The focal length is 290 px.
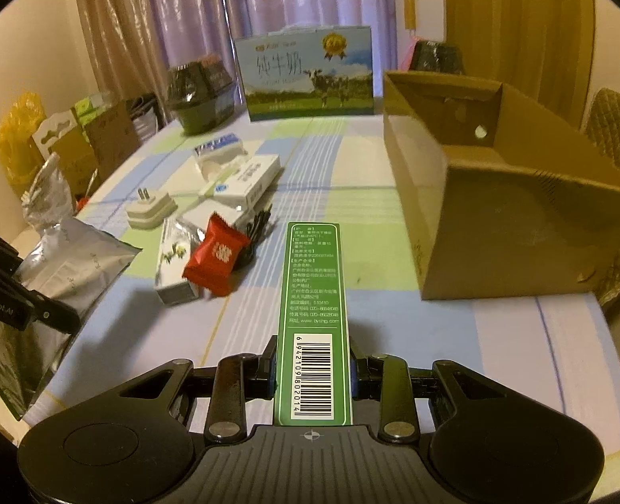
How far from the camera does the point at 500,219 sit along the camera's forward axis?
0.178 metres

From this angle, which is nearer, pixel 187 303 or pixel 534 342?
pixel 534 342

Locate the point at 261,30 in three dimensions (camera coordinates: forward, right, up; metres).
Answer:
(1.217, -0.246, 1.145)

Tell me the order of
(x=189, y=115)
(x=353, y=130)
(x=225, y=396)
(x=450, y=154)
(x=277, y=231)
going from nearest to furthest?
(x=225, y=396), (x=277, y=231), (x=450, y=154), (x=353, y=130), (x=189, y=115)

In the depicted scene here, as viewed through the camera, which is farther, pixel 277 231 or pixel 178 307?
pixel 277 231

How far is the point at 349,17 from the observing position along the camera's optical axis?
1.123m

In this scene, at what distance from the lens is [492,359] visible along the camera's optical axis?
0.196 m

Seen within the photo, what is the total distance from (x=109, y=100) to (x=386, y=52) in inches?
56.18

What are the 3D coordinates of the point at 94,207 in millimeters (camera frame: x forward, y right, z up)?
(470, -421, 94)

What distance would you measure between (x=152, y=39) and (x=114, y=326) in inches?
67.71

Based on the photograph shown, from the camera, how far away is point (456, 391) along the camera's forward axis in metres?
0.066

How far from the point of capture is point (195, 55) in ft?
4.305

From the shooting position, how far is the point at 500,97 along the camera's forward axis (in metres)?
0.381

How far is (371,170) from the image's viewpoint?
42.1 cm

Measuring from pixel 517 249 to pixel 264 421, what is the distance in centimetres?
22.8

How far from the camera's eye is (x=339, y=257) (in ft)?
0.458

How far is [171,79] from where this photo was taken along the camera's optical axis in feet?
1.731

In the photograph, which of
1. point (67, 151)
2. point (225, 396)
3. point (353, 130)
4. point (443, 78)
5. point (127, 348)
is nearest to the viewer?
point (225, 396)

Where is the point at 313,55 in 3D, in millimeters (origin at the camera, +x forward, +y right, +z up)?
(508, 7, 395)

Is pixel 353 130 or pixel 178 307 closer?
pixel 178 307

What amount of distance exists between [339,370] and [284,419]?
26mm

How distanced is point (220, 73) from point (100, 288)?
60.5cm

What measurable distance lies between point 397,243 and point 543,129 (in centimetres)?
27.5
